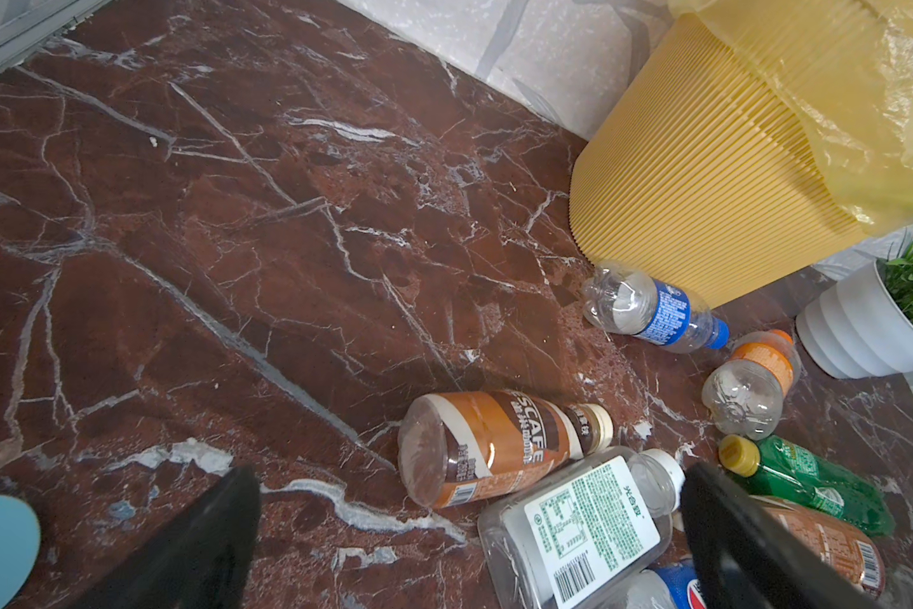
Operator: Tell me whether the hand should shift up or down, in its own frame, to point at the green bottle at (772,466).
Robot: down
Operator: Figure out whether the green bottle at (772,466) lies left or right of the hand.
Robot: right
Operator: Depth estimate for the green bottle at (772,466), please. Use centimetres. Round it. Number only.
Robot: 38
